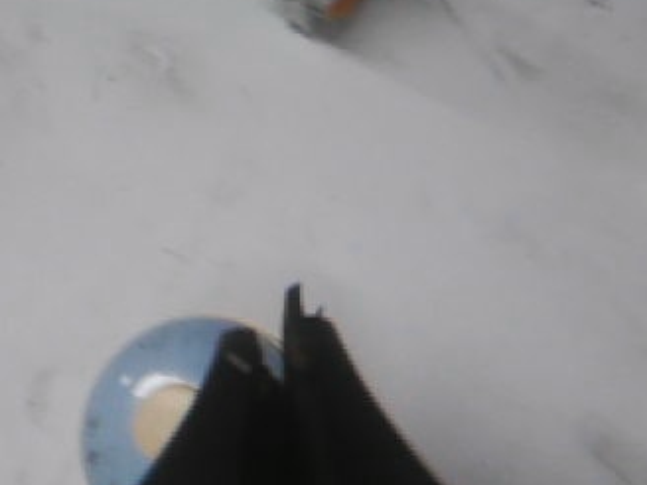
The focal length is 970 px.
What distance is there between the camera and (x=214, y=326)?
255 mm

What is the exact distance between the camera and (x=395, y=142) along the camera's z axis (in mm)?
289

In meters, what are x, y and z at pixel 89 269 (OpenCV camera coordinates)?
(-0.069, 0.008, 0.286)

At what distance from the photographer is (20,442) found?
27.7cm

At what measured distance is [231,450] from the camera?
8.5 centimetres

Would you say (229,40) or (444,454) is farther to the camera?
(229,40)

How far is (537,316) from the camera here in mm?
276

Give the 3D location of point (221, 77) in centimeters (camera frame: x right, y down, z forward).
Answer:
(-3.1, -5.1, 29.6)

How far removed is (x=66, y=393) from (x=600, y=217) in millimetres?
159

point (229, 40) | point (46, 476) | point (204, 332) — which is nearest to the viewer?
point (204, 332)

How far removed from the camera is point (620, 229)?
280 millimetres

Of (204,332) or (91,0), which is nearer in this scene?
(204,332)

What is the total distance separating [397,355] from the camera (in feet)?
0.906

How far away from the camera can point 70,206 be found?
0.291m

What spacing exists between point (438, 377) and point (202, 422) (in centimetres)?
19.1

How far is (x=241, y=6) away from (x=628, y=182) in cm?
12.7

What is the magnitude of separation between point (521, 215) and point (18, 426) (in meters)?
0.154

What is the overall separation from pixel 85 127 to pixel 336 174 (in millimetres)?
79

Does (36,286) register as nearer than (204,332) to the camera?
No

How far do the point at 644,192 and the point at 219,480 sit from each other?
22.6cm

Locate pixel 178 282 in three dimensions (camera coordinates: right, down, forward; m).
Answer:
(-0.042, 0.012, 0.284)

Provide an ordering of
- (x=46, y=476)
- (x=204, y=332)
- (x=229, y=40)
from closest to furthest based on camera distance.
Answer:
(x=204, y=332) < (x=46, y=476) < (x=229, y=40)

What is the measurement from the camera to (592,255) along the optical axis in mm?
279
